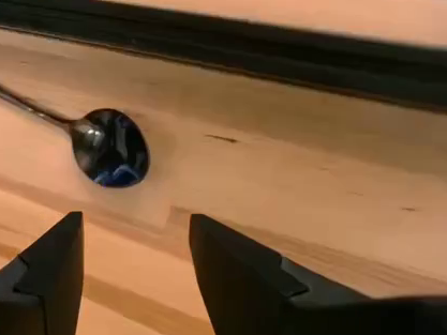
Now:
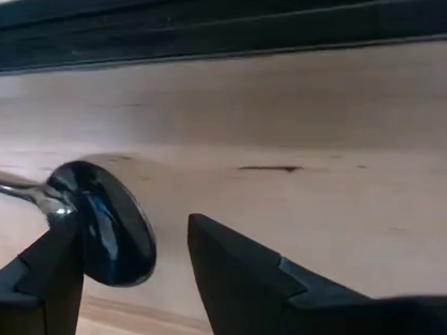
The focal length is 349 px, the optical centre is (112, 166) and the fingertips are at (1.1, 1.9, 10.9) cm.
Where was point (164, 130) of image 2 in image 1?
[168, 102]
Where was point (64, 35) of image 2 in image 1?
[126, 30]
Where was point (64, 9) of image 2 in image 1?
[133, 15]
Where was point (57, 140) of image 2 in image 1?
[95, 93]
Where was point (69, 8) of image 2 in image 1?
[136, 15]
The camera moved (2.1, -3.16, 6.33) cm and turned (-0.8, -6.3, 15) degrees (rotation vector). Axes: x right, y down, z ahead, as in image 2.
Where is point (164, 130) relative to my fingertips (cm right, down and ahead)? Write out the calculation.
In image 1: (168, 102)
Lens distortion: small
Without the rotation = (168, 102) rotated by (0.8, 6.3, -15) degrees = (188, 78)
Shift in y = 78 - 130 = -52 px
Pixels from centre = 78 - 166 = -88 px
Depth = (focal length · move down - pixels from centre · move ahead) / shift = (349 · (-3.16) - (-88) · 6.33) / (-52) = (-1102.84 - (-557.04)) / (-52) = -545.8 / (-52) = 10.5 cm
Right of the camera = (x - centre x) · depth / focal length = (164 - 112) · 10.5 / 349 = 1.6 cm
Down from the camera = (y - centre y) · depth / focal length = (130 - 166) · 10.5 / 349 = -1.1 cm
From the fingertips = (right, down, depth) - fingertips = (1.6, -1.1, 10.5) - (1.1, 1.9, 10.9) = (0.5, -3.0, -0.4) cm
Between the fingers? no
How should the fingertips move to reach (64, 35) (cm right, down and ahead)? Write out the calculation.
In image 1: (126, 30)
Lens distortion: small
Without the rotation = (126, 30) rotated by (0.8, 6.3, -15) degrees = (128, 20)
Shift in x = 128 - 64 = 64 px
Pixels from centre = 128 - 112 = 16 px
Depth = (focal length · move right - pixels from centre · move ahead) / shift = (349 · 2.1 - 16 · 6.33) / 64 = (732.9 - 101.28) / 64 = 631.62 / 64 = 9.9 cm
Right of the camera = (x - centre x) · depth / focal length = (64 - 112) · 9.9 / 349 = -1.4 cm
Down from the camera = (y - centre y) · depth / focal length = (35 - 166) · 9.9 / 349 = -3.7 cm
From the fingertips = (right, down, depth) - fingertips = (-1.4, -3.7, 9.9) - (1.1, 1.9, 10.9) = (-2.5, -5.6, -1.0) cm
Between the fingers? no
